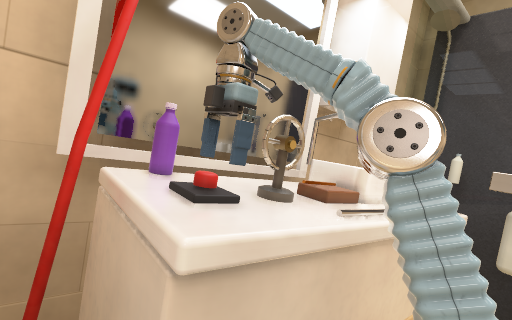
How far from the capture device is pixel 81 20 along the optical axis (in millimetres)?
828

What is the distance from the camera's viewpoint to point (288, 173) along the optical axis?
4.900 feet

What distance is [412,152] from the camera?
314 millimetres

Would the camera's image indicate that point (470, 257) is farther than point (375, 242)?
No

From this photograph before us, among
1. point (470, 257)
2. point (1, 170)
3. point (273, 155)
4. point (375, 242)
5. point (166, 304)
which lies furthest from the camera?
point (273, 155)

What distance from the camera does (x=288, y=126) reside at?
727mm

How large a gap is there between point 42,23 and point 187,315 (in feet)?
3.359

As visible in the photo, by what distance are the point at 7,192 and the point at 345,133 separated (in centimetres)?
188.7

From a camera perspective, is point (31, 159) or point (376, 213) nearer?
point (376, 213)

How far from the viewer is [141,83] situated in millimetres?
969

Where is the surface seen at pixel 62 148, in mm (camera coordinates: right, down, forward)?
(-601, -36, 845)

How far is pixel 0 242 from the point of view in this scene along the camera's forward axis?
89.7 cm

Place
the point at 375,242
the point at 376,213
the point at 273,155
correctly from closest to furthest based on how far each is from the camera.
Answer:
1. the point at 375,242
2. the point at 376,213
3. the point at 273,155

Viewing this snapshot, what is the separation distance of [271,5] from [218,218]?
116.7cm

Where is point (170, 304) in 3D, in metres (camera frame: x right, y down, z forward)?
(-0.111, 0.188, 0.354)

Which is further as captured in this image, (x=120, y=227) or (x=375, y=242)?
(x=375, y=242)

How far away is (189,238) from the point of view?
1.125 feet

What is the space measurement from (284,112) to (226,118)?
0.358m

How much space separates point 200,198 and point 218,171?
2.828ft

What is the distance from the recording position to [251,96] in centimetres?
45.9

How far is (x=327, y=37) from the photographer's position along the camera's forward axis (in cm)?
152.9

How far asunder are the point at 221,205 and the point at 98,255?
35.9 centimetres

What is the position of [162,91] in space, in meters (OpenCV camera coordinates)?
(-0.350, -0.256, 1.018)
